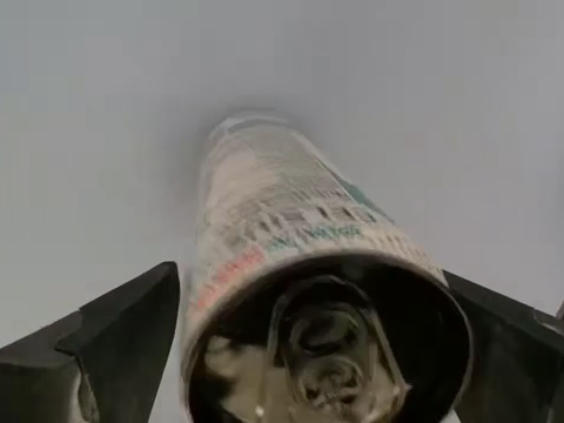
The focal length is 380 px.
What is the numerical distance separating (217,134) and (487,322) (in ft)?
0.508

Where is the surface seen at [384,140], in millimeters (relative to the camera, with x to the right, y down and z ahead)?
(59, -41, 226)

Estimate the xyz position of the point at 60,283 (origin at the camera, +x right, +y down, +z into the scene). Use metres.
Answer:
(-0.132, 0.043, 0.216)

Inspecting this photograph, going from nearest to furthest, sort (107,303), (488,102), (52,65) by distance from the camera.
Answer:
1. (107,303)
2. (52,65)
3. (488,102)

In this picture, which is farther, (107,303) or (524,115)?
(524,115)

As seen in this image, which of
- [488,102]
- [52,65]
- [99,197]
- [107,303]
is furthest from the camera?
[488,102]

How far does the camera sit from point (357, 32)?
7.88 inches

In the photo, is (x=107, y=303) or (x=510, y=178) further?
(x=510, y=178)

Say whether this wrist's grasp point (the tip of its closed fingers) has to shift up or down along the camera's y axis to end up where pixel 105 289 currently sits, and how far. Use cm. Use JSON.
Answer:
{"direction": "down", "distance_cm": 2.7}

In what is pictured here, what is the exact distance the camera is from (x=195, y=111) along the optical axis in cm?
19.7

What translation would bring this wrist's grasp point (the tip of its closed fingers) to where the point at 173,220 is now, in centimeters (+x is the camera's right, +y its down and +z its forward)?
(-6.6, -1.5, 10.7)

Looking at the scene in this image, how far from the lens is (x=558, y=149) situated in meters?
0.255

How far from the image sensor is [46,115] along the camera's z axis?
18.2cm

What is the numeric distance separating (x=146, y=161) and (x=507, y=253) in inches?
9.90

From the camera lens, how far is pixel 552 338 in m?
0.066

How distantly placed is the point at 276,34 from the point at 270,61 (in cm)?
1.3

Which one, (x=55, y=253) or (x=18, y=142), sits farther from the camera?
(x=55, y=253)

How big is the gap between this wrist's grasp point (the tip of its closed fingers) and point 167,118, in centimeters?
12.7

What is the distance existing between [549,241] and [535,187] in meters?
0.049

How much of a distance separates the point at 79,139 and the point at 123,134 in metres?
0.023

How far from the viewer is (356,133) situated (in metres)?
0.221

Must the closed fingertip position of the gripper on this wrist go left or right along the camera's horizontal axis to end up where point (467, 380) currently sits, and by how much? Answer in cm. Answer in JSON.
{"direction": "right", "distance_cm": 3.6}

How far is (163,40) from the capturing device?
0.182 metres

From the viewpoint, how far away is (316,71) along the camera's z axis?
20.3cm

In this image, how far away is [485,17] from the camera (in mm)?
212

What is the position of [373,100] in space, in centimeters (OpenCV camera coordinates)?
(5.0, -6.2, 21.5)

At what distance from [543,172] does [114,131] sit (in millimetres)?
267
